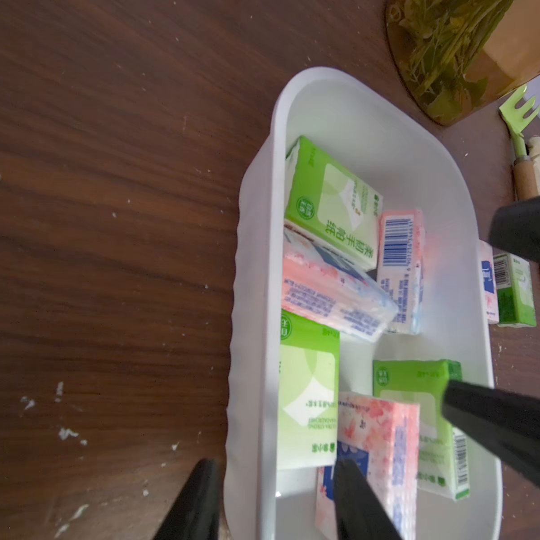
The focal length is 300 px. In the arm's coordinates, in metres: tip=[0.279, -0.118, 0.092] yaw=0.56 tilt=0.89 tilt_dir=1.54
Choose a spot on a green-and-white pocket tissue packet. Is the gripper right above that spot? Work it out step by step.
Green-and-white pocket tissue packet: pixel (309, 357)
Going straight down, the gripper lands at: (264, 456)
Offset right in the image ≈ 0.045 m
Offset up in the image ≈ 0.033 m
Image right, in the arm's axes = (cos(yaw), sin(yaw)) = (cos(0.56), sin(0.56)) = (0.847, 0.531)
Image up, in the arm's axes = (-sin(yaw), cos(yaw)) = (-0.531, 0.847)
Move = offset right · image right + offset up · image up = 0.045 · (0.847, 0.531) + 0.033 · (-0.531, 0.847) = (0.021, 0.052) m
New position = tip + move = (0.279, -0.118) + (0.021, 0.052) = (0.300, -0.066) m
Distance to move = √(0.021² + 0.052²) = 0.056 m
Lined up (within 0.02 m)? 0.056 ≥ 0.02, so no
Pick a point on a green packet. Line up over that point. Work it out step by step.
Green packet: pixel (411, 381)
Going straight down, the gripper lands at: (264, 456)
Offset right in the image ≈ 0.126 m
Offset up in the image ≈ 0.020 m
Image right, in the arm's axes = (cos(yaw), sin(yaw)) = (cos(0.56), sin(0.56)) = (0.847, 0.531)
Image up, in the arm's axes = (-sin(yaw), cos(yaw)) = (-0.531, 0.847)
Move = offset right · image right + offset up · image up = 0.126 · (0.847, 0.531) + 0.020 · (-0.531, 0.847) = (0.096, 0.084) m
New position = tip + move = (0.279, -0.118) + (0.096, 0.084) = (0.375, -0.034) m
Distance to move = √(0.096² + 0.084²) = 0.128 m
Lined up already (within 0.02 m)? 0.128 ≥ 0.02, so no
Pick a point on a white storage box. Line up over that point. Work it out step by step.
White storage box: pixel (327, 107)
Going straight down, the gripper lands at: (264, 456)
Offset right in the image ≈ 0.040 m
Offset up in the image ≈ 0.160 m
Image right, in the arm's axes = (cos(yaw), sin(yaw)) = (cos(0.56), sin(0.56)) = (0.847, 0.531)
Image up, in the arm's axes = (-sin(yaw), cos(yaw)) = (-0.531, 0.847)
Move = offset right · image right + offset up · image up = 0.040 · (0.847, 0.531) + 0.160 · (-0.531, 0.847) = (-0.051, 0.157) m
New position = tip + move = (0.279, -0.118) + (-0.051, 0.157) = (0.228, 0.039) m
Distance to move = √((-0.051)² + 0.157²) = 0.165 m
Lined up already (within 0.02 m)? 0.165 ≥ 0.02, so no
